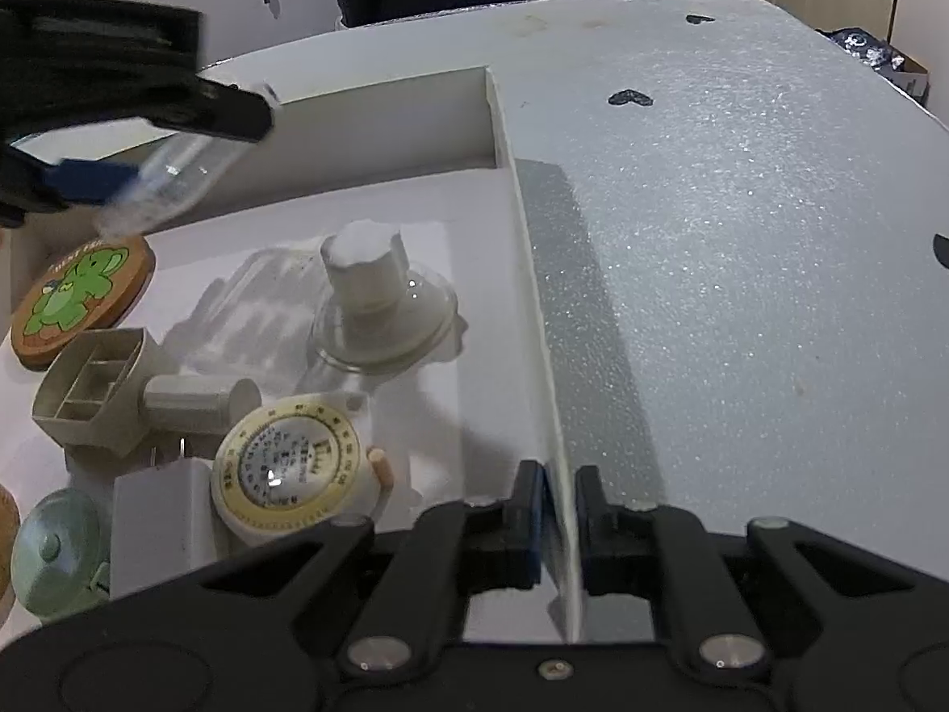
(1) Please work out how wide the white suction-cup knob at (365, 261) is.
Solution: around 2.7 centimeters
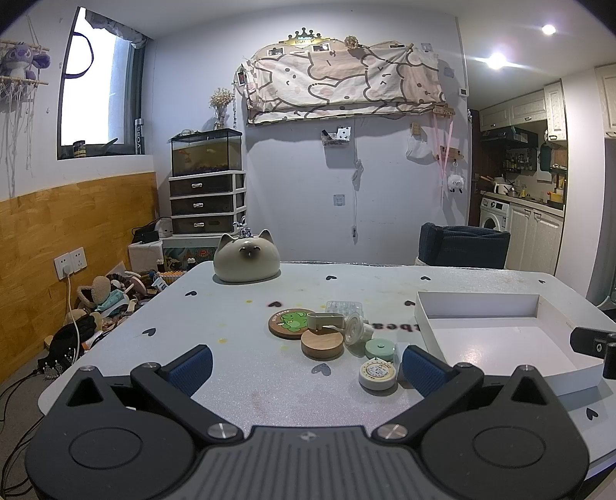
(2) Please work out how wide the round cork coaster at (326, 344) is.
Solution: around 6.4 centimeters
